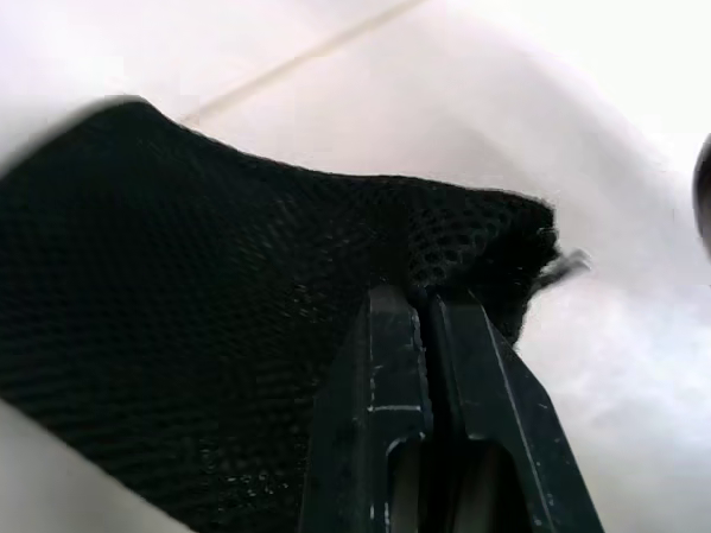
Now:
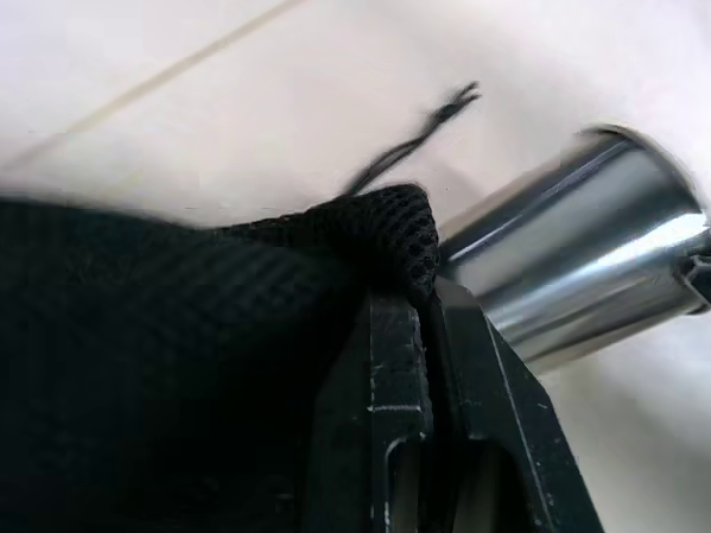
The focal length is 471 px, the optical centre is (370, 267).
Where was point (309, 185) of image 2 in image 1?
hidden
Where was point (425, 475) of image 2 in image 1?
on the gripper
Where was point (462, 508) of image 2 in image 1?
on the gripper
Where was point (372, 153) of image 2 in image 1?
hidden
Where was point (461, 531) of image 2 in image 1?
on the gripper
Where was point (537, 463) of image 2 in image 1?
on the gripper
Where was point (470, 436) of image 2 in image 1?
on the gripper
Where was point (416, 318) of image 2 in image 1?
on the gripper
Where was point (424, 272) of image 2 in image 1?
on the gripper
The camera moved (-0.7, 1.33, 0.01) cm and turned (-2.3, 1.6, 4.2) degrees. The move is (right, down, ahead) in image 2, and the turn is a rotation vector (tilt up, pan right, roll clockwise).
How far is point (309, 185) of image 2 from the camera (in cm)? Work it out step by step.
In image 1: hidden, so can't triangulate
Estimated depth ≈ 17.2 cm
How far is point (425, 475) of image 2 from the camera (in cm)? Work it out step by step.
In image 1: it moves with the camera, so can't triangulate
Estimated depth ≈ 6.0 cm
